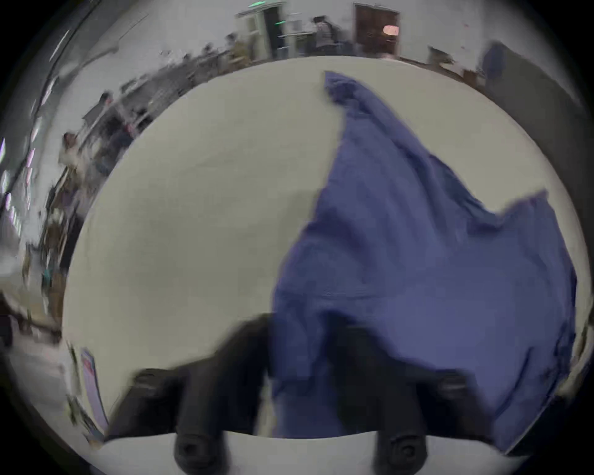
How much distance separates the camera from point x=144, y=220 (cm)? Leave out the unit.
19.5
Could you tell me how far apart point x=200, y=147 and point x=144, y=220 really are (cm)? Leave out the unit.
14.8
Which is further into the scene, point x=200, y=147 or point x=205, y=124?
point x=205, y=124
